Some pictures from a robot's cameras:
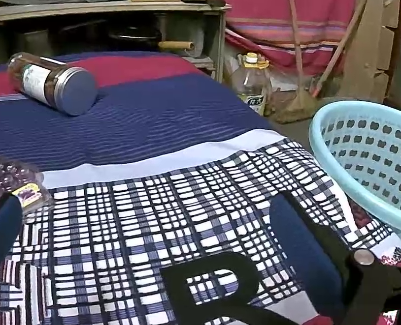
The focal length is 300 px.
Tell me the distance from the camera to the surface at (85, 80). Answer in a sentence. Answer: That's 331 mm.
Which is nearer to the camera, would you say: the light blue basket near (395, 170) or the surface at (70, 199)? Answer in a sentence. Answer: The nearer one is the surface at (70, 199).
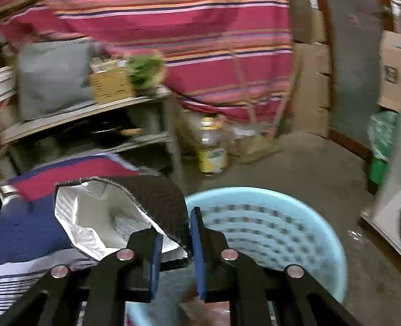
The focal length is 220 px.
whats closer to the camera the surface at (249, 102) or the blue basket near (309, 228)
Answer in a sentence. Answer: It's the blue basket near (309, 228).
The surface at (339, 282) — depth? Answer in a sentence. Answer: That's 167 mm.
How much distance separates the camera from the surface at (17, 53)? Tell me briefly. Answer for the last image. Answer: 797 mm from the camera.
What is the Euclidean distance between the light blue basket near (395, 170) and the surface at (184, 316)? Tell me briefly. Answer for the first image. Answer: Estimated: 406 mm.
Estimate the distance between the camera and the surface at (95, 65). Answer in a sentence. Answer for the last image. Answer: The surface at (95, 65) sits about 760 mm away.
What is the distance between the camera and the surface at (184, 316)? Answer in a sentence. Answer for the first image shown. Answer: I'd say 164 mm.
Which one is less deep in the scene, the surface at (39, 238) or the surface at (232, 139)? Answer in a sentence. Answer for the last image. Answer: That would be the surface at (39, 238).
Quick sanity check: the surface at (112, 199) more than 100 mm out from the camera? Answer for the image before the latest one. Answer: Yep.
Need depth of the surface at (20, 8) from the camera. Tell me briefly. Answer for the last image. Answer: Roughly 659 mm from the viewpoint.
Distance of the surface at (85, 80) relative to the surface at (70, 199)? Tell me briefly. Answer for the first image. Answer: Around 168 mm, point to point.
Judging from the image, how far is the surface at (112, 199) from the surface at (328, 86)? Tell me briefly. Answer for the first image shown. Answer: Roughly 1695 mm.
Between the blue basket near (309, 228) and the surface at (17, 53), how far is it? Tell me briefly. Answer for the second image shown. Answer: 1497 mm or so.
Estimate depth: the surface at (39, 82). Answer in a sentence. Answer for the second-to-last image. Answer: The surface at (39, 82) sits about 322 mm away.
